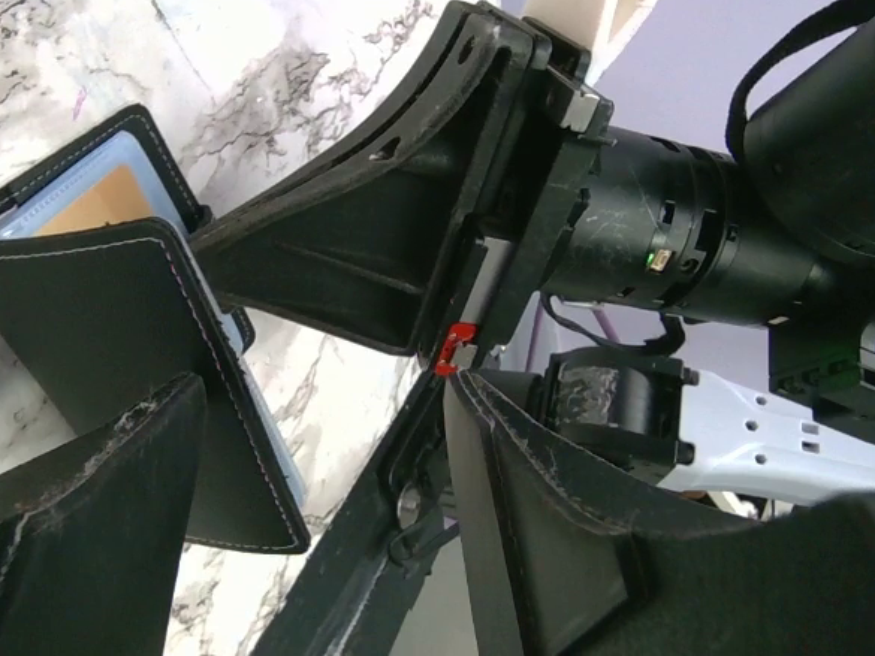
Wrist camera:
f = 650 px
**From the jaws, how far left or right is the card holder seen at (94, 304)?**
5cm left

